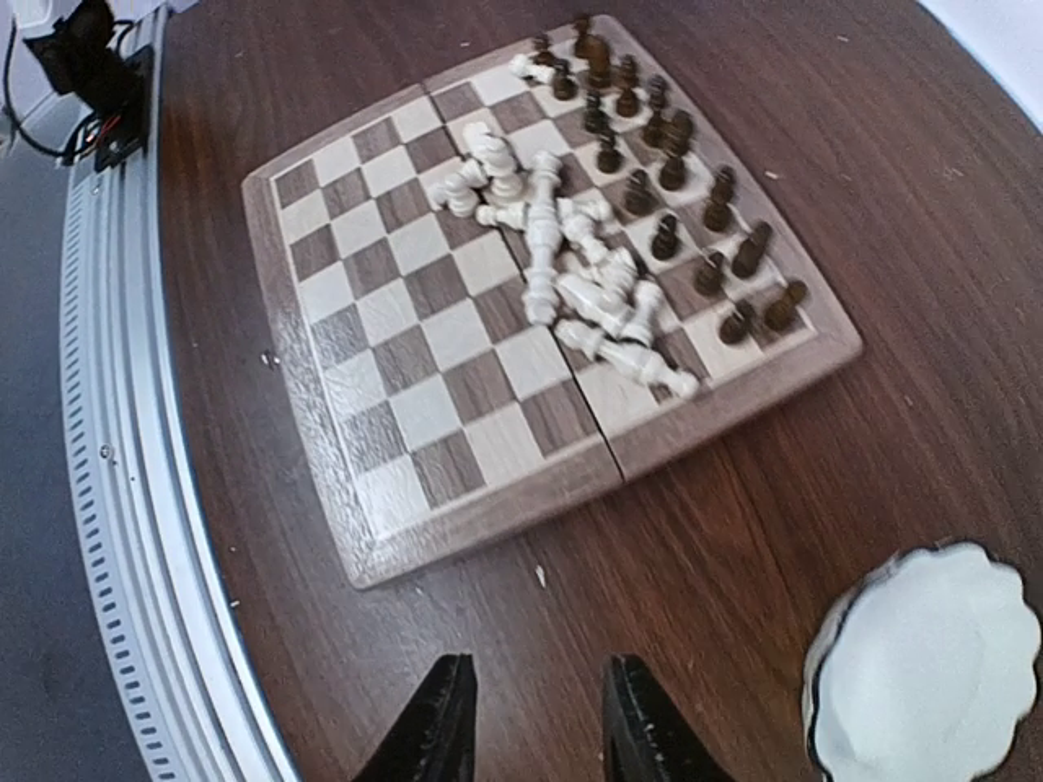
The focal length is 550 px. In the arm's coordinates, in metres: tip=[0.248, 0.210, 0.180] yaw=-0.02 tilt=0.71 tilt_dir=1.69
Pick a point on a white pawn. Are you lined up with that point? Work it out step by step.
White pawn: at (649, 297)
Spot straight below the gripper: (582, 599)
Offset right in the picture ~ 0.038 m
Offset up in the picture ~ 0.139 m
Picture right, in the arm's axes = (cos(yaw), sin(yaw)) = (cos(-0.02), sin(-0.02)) = (1.000, -0.020)
Picture up, in the arm's axes = (-sin(yaw), cos(yaw)) = (0.020, 1.000)
Move = offset right * picture right + offset up * picture up = 0.038 * (1.000, -0.020) + 0.139 * (0.020, 1.000) = (0.041, 0.138) m
Target = tip + move = (0.248, 0.210) + (0.041, 0.138) = (0.289, 0.348) m
Length of the move = sqrt(0.041**2 + 0.138**2) = 0.144 m
Lined up (within 0.02 m)? 0.144 >= 0.02, so no
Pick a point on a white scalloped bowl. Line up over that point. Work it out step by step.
White scalloped bowl: at (918, 668)
Spot straight below the gripper: (582, 599)
Offset right in the picture ~ 0.178 m
Offset up in the picture ~ -0.056 m
Picture right, in the arm's axes = (cos(yaw), sin(yaw)) = (cos(-0.02), sin(-0.02)) = (1.000, -0.020)
Picture up, in the arm's axes = (-sin(yaw), cos(yaw)) = (0.020, 1.000)
Move = offset right * picture right + offset up * picture up = 0.178 * (1.000, -0.020) + (-0.056) * (0.020, 1.000) = (0.177, -0.060) m
Target = tip + move = (0.248, 0.210) + (0.177, -0.060) = (0.425, 0.150) m
Length of the move = sqrt(0.177**2 + (-0.060)**2) = 0.187 m
Already lined up (within 0.02 m)? 0.187 >= 0.02, so no
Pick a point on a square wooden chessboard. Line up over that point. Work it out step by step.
Square wooden chessboard: at (453, 427)
Spot straight below the gripper: (582, 599)
Offset right in the picture ~ -0.058 m
Offset up in the picture ~ 0.084 m
Picture right, in the arm's axes = (cos(yaw), sin(yaw)) = (cos(-0.02), sin(-0.02)) = (1.000, -0.020)
Picture up, in the arm's axes = (-sin(yaw), cos(yaw)) = (0.020, 1.000)
Move = offset right * picture right + offset up * picture up = -0.058 * (1.000, -0.020) + 0.084 * (0.020, 1.000) = (-0.056, 0.085) m
Target = tip + move = (0.248, 0.210) + (-0.056, 0.085) = (0.192, 0.295) m
Length of the move = sqrt((-0.056)**2 + 0.085**2) = 0.102 m
Already lined up (within 0.02 m)? 0.102 >= 0.02, so no
